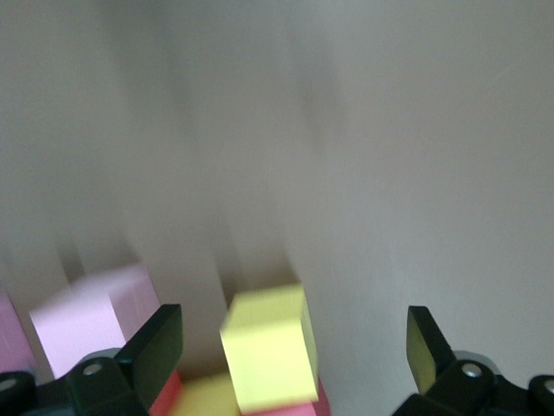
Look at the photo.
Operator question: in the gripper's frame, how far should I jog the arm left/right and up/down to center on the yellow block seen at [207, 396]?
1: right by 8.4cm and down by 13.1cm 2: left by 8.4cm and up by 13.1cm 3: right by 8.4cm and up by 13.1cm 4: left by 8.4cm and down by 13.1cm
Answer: 4
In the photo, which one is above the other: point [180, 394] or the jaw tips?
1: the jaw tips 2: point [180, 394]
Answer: 1
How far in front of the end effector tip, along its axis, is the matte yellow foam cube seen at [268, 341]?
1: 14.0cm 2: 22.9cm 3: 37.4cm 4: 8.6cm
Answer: 4
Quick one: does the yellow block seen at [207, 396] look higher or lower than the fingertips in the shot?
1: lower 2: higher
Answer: 1
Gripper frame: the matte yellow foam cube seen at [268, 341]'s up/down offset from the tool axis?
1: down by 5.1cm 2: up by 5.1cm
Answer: 1
